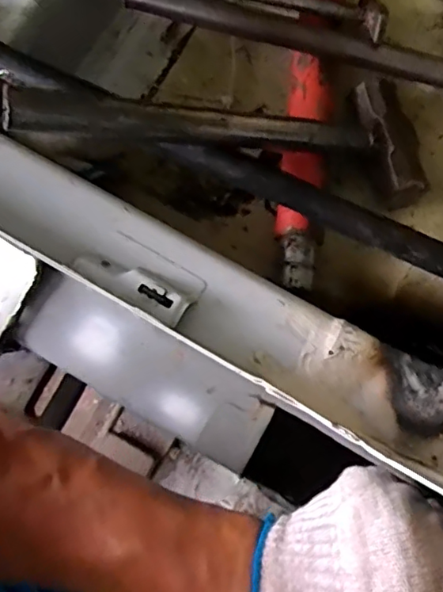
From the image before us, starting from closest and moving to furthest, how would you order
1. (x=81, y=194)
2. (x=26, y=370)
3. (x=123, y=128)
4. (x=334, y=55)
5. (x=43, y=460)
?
(x=43, y=460) < (x=123, y=128) < (x=81, y=194) < (x=334, y=55) < (x=26, y=370)

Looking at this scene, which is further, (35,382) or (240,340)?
(35,382)

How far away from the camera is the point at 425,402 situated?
0.35m

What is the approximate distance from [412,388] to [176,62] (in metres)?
0.39

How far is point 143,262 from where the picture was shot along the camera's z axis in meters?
0.38

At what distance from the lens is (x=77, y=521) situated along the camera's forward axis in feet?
0.94

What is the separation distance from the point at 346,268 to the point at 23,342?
254 millimetres

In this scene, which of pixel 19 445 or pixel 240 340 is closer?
pixel 19 445

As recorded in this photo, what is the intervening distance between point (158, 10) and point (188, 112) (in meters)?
0.13

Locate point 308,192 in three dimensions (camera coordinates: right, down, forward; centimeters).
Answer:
(6.4, -7.5, 39.0)

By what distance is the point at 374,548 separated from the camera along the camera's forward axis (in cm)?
23.0

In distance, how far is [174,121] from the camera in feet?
1.22

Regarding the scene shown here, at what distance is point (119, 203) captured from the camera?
398mm

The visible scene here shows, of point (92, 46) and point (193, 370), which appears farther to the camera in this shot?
point (92, 46)

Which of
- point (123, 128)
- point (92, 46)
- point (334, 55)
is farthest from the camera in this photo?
point (92, 46)

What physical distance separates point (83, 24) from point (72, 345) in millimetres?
306

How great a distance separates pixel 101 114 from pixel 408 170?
9.60 inches

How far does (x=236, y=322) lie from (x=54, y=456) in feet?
0.43

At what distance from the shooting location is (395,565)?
0.22m

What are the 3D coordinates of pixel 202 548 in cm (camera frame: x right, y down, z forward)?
(-0.7, 11.7, 27.4)

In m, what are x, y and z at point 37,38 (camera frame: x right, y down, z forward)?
(-0.159, -0.226, 0.489)

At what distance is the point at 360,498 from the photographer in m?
0.25

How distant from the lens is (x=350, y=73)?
0.45 metres
